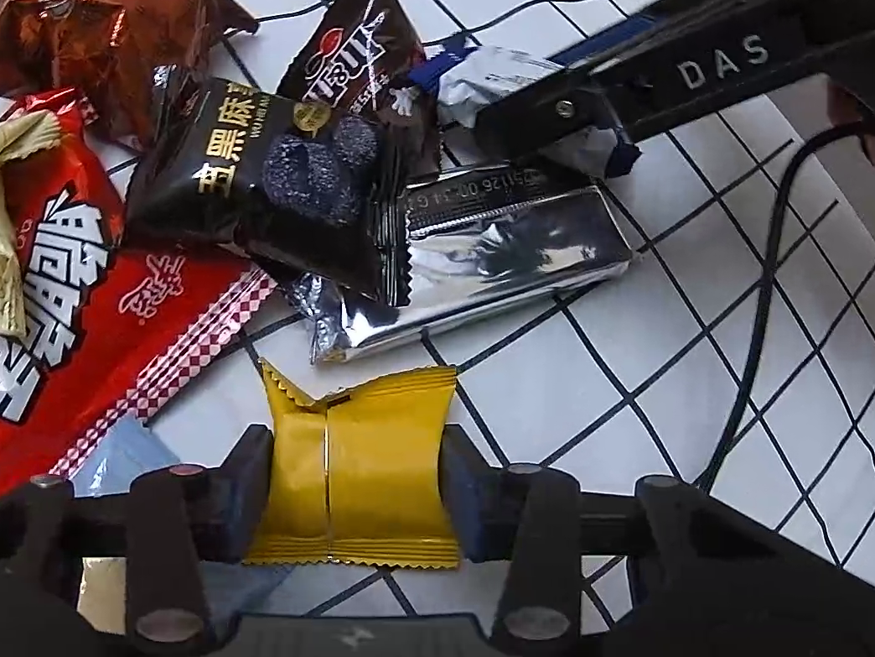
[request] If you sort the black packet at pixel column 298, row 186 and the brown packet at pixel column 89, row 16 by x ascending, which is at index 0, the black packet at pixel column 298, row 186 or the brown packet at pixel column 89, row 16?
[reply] the brown packet
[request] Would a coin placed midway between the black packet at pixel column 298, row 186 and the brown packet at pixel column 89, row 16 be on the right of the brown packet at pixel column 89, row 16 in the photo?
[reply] yes
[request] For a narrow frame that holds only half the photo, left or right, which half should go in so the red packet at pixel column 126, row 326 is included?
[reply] left
